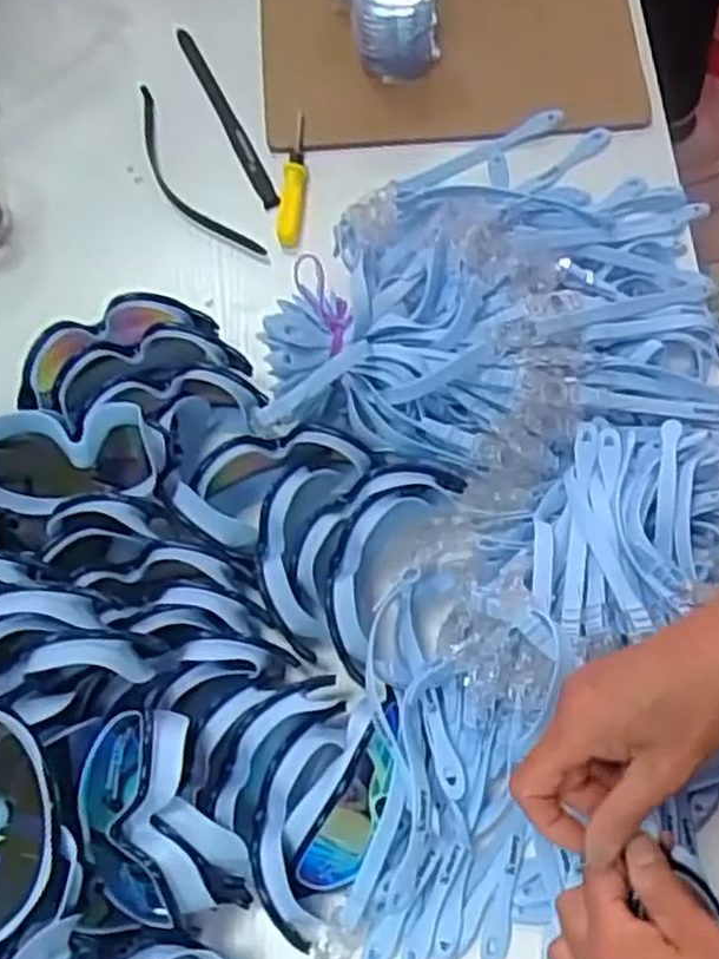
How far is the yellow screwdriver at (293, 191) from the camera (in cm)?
74.2
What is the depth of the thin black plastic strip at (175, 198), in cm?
74.4
